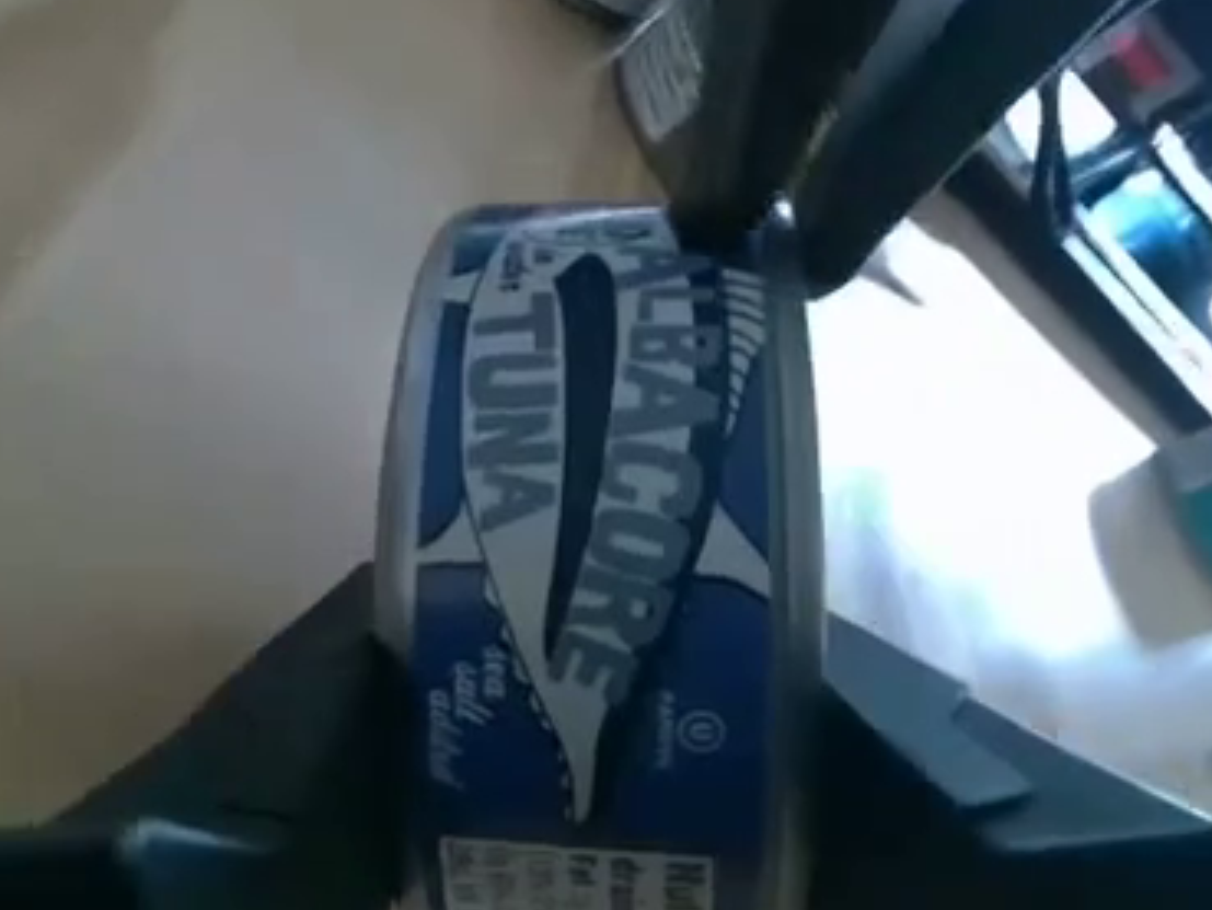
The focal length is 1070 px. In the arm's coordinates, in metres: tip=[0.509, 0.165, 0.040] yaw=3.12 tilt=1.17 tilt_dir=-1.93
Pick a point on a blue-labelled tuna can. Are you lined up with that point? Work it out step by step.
Blue-labelled tuna can: at (602, 563)
Going straight down, the gripper lands at: (345, 748)
Error right in the image ≈ -0.018 m, after correcting for the viewing angle (in raw pixels, the point is right of the landing spot)
Error up in the image ≈ -0.011 m, after correcting for the viewing angle (in raw pixels, the point is above the landing spot)
Image right, in the arm's axes = (cos(yaw), sin(yaw)) = (cos(3.12), sin(3.12)) = (-1.000, 0.022)
Image up, in the arm's axes = (-sin(yaw), cos(yaw)) = (-0.022, -1.000)
Move = error right * image right + error up * image up = -0.018 * (-1.000, 0.022) + (-0.011) * (-0.022, -1.000) = (0.018, 0.011) m
Goal = tip + move = (0.509, 0.165) + (0.018, 0.011) = (0.527, 0.176) m
Distance to move = sqrt(0.018^2 + 0.011^2) = 0.021 m
Lined up (within 0.02 m)? 0.021 >= 0.02, so no
